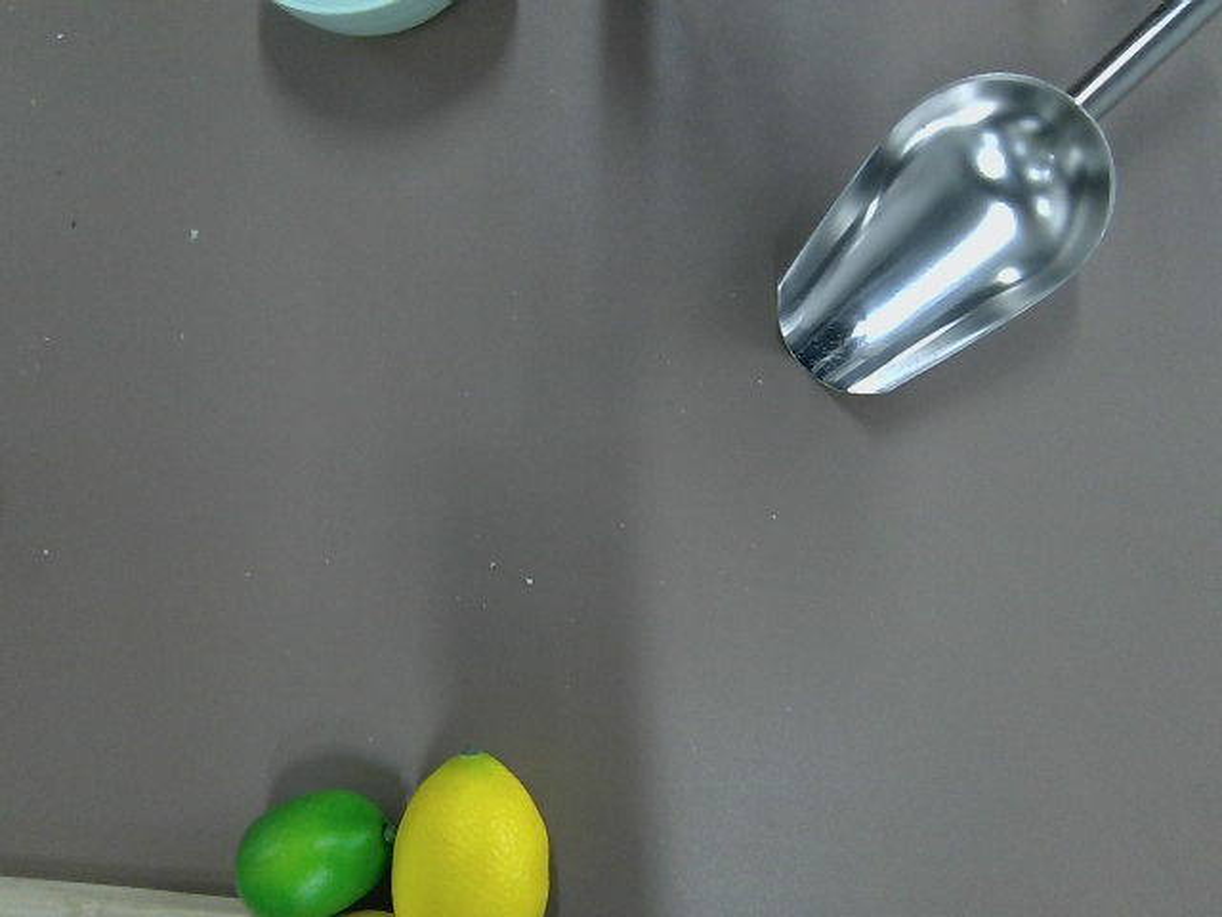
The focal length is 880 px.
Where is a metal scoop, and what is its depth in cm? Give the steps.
Position in the image: (946, 241)
Opposite edges: (940, 92), (1077, 271)
Span in pixels = √((1077 - 940)² + (271 - 92)²) = 225 px
Physical span ≈ 9.6 cm
Depth = focal length · physical span / span in pixels = 880 · 9.6 / 225 = 37.5 cm
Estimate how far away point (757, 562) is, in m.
0.41
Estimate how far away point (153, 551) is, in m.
0.44
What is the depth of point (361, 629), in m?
0.43
